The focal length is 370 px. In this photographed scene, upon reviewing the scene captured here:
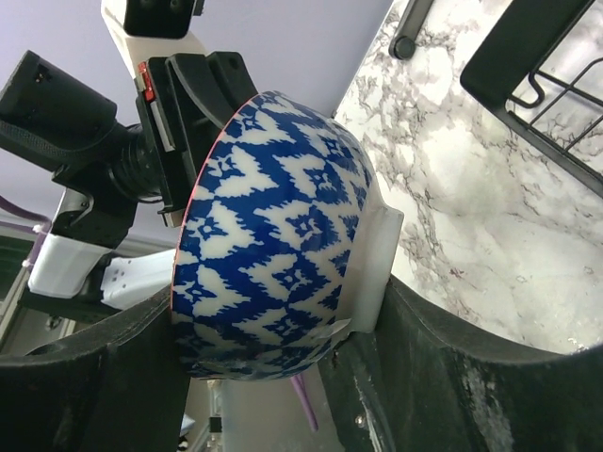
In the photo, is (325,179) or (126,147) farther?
(126,147)

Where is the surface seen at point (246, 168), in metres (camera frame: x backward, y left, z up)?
(-0.100, 0.016, 0.016)

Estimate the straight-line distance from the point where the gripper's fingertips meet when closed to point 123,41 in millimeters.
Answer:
179

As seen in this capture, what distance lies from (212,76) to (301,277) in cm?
15.3

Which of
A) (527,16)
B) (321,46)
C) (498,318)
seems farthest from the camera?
(321,46)

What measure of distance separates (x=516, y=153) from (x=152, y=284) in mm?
416

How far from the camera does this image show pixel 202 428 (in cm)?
79.8

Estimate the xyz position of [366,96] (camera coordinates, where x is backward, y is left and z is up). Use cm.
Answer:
(-52.2, -8.9, 18.6)

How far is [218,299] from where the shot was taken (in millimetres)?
98

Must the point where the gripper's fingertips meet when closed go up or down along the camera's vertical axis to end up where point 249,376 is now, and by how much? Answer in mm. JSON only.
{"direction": "down", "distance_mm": 28}

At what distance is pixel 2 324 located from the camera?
208.6 cm

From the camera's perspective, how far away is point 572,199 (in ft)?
0.801

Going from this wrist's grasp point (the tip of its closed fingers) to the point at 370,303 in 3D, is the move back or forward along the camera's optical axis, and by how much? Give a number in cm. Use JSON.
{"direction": "back", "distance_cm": 2.6}

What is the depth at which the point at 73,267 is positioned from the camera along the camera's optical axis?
40.9 centimetres

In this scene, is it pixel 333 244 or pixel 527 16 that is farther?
pixel 527 16

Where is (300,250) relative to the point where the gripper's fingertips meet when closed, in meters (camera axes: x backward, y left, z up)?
(0.049, -0.005, 0.013)

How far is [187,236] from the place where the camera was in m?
0.097

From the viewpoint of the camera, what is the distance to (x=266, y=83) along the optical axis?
60.5cm

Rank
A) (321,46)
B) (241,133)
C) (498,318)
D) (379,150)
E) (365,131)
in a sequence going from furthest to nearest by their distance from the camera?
(321,46), (365,131), (379,150), (498,318), (241,133)

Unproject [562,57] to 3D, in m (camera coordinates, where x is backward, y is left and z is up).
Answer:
(-0.273, -0.193, 0.127)

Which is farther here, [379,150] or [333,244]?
[379,150]

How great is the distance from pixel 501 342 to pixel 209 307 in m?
0.070

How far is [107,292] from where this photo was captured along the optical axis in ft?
1.570

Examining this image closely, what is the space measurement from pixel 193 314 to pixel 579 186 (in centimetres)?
26.0

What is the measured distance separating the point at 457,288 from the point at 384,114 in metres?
0.254

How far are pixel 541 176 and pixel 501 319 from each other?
4.28 inches

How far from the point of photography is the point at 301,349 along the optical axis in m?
0.116
